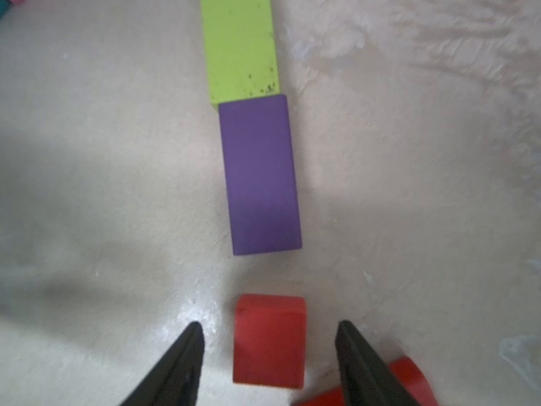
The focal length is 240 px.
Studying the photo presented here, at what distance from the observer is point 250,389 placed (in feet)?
0.38

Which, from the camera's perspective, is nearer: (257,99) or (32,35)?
(257,99)

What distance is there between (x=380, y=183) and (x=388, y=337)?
0.07 m

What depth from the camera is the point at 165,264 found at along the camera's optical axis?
117mm

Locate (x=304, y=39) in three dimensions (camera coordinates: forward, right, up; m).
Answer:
(0.114, 0.016, 0.073)

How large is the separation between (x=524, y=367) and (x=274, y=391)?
11.5cm

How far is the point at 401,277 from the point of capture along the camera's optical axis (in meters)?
0.11

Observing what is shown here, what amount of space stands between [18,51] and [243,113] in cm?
12.5

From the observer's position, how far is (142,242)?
0.386 ft

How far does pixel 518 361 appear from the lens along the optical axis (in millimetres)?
109

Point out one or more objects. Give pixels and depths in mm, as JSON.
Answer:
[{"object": "purple block", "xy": [259, 173], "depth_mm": 100}, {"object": "lime green block", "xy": [239, 47], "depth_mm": 100}, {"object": "red block", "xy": [269, 342], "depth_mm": 99}]

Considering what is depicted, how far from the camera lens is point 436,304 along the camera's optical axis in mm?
110

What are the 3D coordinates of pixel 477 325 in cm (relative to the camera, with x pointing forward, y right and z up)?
(11.0, 9.5, -5.2)

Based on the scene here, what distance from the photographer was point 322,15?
11.4cm

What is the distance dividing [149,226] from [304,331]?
0.279ft

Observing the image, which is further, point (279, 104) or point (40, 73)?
point (40, 73)

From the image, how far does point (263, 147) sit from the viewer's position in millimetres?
100
